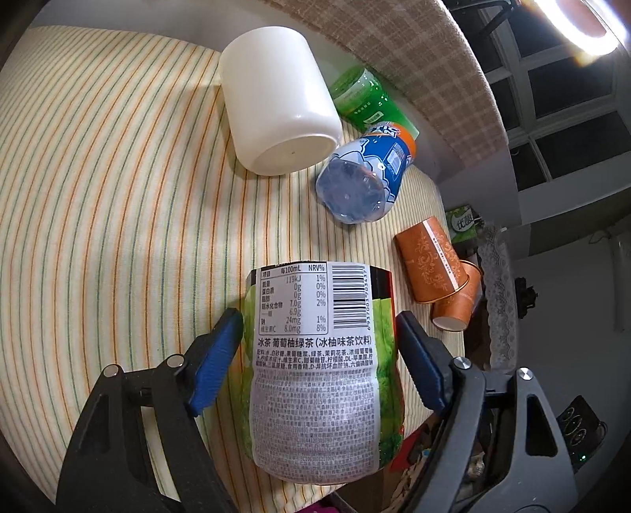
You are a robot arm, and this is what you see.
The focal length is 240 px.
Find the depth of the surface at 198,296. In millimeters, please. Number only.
121

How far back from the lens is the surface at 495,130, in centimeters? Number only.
31.9

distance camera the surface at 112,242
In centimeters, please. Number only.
9.3

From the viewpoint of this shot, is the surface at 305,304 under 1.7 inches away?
No

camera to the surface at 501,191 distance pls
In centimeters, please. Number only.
58.1

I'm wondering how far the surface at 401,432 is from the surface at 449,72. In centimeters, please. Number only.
37.0

